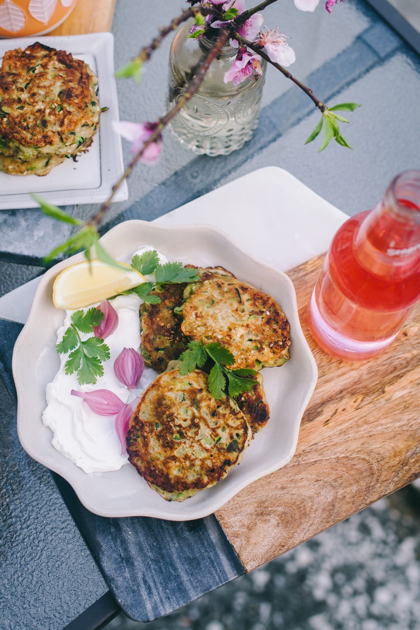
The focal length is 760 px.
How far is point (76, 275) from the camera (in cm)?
54.3
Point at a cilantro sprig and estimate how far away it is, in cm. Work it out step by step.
Location: (217, 369)
Edges: (186, 349), (249, 389)
Span in pixels = sqrt((249 - 186)^2 + (389 - 349)^2) = 75 px
Real span: about 5.1 cm
Depth = focal length * real span / span in pixels = 760 * 5.1 / 75 = 51.7 cm
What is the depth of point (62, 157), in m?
0.599
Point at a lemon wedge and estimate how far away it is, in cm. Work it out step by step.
Location: (92, 283)
Edges: (52, 292), (141, 273)
Span in pixels = sqrt((141 - 52)^2 + (292 - 273)^2) = 91 px
Real span: about 6.5 cm
Depth = focal length * real span / span in pixels = 760 * 6.5 / 91 = 54.3 cm
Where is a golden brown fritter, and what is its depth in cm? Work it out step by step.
Location: (184, 434)
Edges: (179, 500), (189, 373)
Span in pixels = sqrt((189 - 179)^2 + (500 - 373)^2) = 127 px
Real span: about 8.8 cm
Depth = focal length * real span / span in pixels = 760 * 8.8 / 127 = 52.7 cm
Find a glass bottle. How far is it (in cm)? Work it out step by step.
Location: (212, 99)
Edges: (183, 26), (232, 150)
Span in pixels = sqrt((232 - 183)^2 + (150 - 26)^2) = 133 px
Real span: about 10.4 cm
Depth = focal length * real span / span in pixels = 760 * 10.4 / 133 = 59.4 cm
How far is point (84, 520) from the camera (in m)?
0.568
